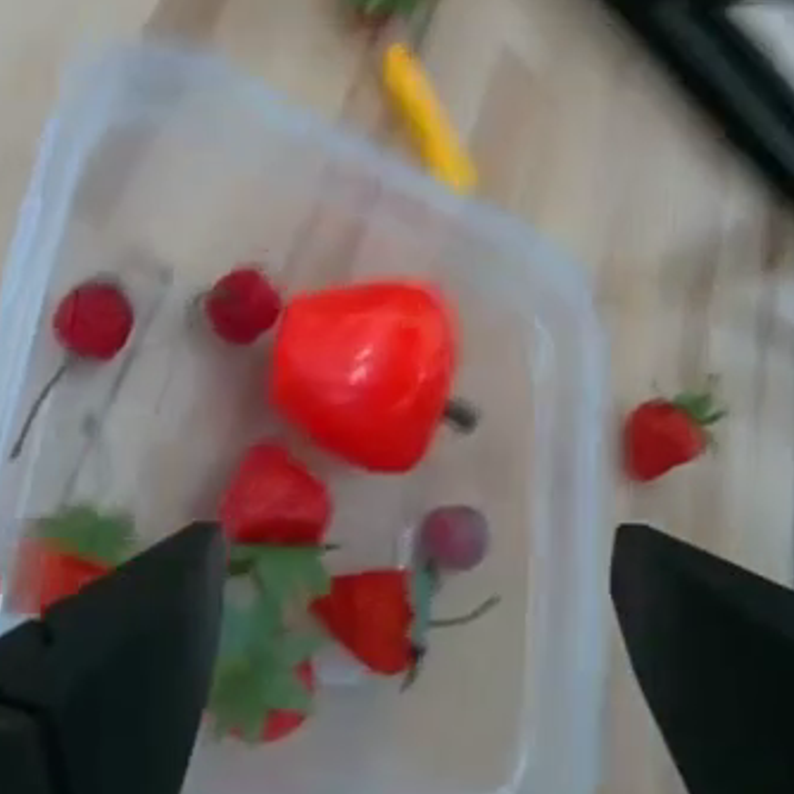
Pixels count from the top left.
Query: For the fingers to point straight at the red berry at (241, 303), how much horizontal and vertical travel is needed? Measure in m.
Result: 0.04 left; 0.01 up
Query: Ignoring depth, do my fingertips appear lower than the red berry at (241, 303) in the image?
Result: yes
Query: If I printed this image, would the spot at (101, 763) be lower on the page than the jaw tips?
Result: yes
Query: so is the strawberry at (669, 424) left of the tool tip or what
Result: no
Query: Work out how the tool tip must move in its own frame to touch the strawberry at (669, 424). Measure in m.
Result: 0.13 right; 0.06 down; 0.22 forward
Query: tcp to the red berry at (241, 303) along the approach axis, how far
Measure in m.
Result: 0.13
